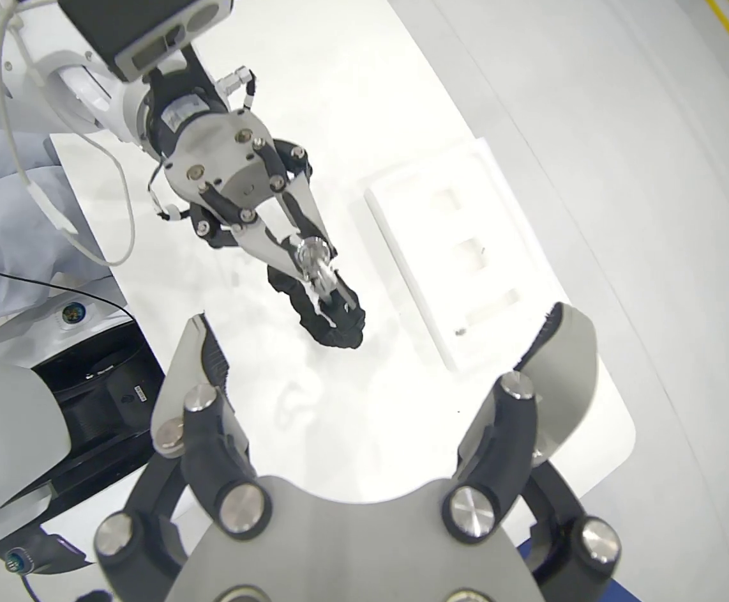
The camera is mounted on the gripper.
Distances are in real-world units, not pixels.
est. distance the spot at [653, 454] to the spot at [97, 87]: 184 centimeters
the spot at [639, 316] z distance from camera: 120 centimeters
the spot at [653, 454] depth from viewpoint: 114 centimeters
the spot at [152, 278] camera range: 43 centimeters
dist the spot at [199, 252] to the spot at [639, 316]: 159 centimeters
